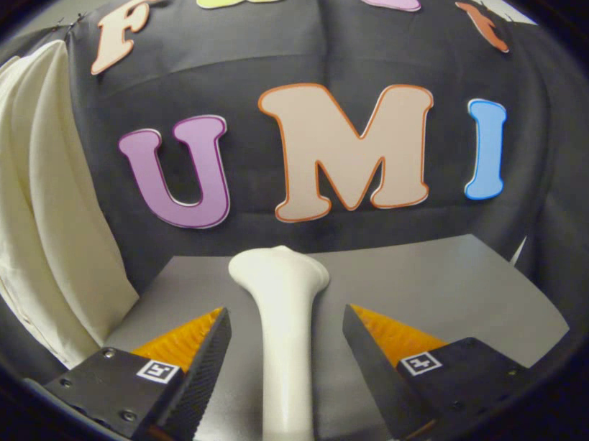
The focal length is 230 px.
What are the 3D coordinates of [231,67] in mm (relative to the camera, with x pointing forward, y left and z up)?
(324, 116, 322)

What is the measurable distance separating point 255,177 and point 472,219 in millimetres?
528

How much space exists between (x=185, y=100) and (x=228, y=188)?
0.22 m

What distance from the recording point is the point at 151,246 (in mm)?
487

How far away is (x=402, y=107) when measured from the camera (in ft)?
1.15

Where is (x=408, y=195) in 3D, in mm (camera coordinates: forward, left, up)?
(428, -230, 55)

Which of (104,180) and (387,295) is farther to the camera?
(104,180)

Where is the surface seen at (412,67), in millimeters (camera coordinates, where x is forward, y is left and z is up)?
(308, -237, 342)

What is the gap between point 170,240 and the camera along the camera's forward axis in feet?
1.57

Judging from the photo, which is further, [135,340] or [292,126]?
[292,126]

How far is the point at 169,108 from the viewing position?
0.35m

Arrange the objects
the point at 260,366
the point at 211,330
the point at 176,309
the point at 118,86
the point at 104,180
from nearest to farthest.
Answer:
1. the point at 211,330
2. the point at 260,366
3. the point at 176,309
4. the point at 118,86
5. the point at 104,180

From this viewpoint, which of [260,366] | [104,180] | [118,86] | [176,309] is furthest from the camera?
[104,180]

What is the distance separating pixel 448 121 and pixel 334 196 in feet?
1.02

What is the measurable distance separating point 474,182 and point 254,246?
1.737ft

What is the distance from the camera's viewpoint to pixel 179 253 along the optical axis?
49.6 centimetres

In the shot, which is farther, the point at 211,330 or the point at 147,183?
the point at 147,183

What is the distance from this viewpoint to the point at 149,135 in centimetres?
37.1

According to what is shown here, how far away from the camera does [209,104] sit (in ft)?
1.16

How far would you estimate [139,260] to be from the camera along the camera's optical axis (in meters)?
0.51

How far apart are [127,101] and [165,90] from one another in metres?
0.11

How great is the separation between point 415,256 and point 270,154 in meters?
0.32

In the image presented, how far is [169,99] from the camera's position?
346 millimetres
